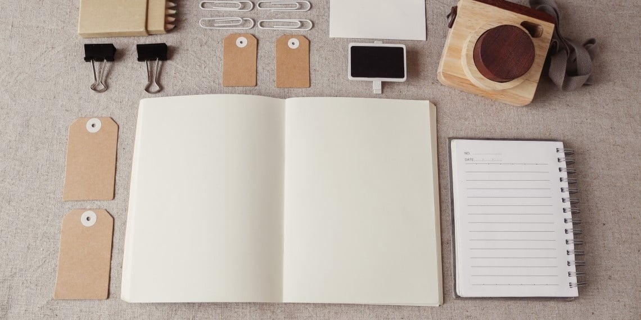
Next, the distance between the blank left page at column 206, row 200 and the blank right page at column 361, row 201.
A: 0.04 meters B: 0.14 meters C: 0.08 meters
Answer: B
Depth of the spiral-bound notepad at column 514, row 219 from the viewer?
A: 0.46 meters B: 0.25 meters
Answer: A
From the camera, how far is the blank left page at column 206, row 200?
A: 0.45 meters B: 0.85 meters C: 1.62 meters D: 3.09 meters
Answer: A
